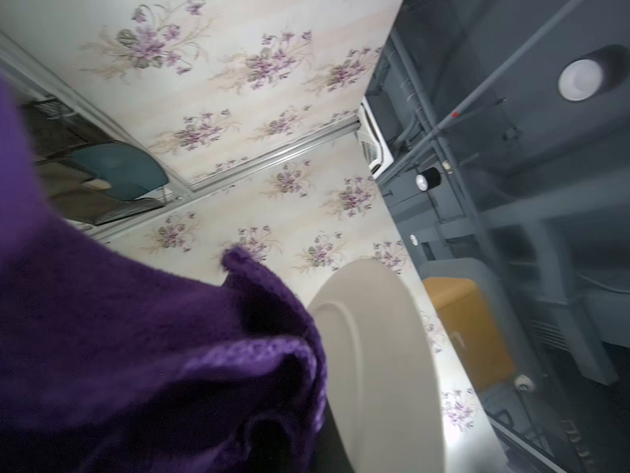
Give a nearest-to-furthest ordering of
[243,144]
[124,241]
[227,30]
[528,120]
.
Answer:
[227,30] < [243,144] < [124,241] < [528,120]

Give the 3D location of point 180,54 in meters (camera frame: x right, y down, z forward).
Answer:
(-0.199, -0.251, 0.376)

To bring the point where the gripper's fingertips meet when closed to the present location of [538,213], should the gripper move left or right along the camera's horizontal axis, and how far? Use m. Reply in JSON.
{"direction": "right", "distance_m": 1.621}

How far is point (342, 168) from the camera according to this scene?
85.1cm

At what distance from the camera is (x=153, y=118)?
1.539 feet

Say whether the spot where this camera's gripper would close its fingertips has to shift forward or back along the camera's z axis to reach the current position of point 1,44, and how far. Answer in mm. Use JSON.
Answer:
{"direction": "forward", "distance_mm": 158}

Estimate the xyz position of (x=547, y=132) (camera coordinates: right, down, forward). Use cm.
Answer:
(193.0, -81.1, 231.1)

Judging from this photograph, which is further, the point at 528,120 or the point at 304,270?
the point at 528,120

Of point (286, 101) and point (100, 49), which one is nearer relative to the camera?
point (100, 49)

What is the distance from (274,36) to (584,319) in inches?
104.49

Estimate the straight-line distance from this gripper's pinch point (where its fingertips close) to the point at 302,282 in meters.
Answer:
0.715

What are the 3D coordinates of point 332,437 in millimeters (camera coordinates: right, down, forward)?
(4, 45, 65)

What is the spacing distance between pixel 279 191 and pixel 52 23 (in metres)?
0.585

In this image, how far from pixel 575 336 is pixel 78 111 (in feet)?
9.500

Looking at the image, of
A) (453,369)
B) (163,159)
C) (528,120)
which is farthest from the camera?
(528,120)

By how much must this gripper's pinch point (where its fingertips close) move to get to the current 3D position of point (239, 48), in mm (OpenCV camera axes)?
(-116, -332, 320)

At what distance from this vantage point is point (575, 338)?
2036 millimetres

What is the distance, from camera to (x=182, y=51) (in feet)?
1.229

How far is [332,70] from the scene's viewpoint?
22.83 inches

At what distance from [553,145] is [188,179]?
2.867m

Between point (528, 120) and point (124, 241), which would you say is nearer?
point (124, 241)

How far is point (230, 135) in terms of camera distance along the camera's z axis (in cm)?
62.8

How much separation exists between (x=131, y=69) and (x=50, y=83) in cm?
9.8

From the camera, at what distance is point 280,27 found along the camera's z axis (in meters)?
0.417

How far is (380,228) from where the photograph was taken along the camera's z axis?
2.782ft

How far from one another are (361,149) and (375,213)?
202 millimetres

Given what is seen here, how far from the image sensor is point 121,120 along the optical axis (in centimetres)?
43.7
